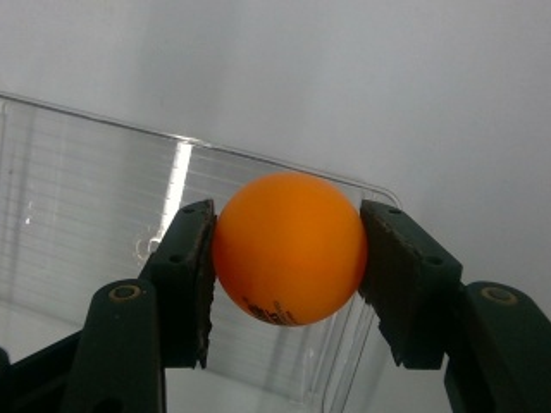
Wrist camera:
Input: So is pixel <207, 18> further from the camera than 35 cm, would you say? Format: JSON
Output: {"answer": false}
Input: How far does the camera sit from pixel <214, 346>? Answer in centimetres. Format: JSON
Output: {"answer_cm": 25.5}
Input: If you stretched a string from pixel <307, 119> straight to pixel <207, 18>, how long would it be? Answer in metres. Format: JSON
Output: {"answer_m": 0.086}
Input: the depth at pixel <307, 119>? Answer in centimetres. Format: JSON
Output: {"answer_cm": 22.5}
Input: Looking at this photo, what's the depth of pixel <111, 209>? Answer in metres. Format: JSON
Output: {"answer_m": 0.250}
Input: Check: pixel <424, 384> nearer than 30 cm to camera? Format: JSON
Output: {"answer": true}
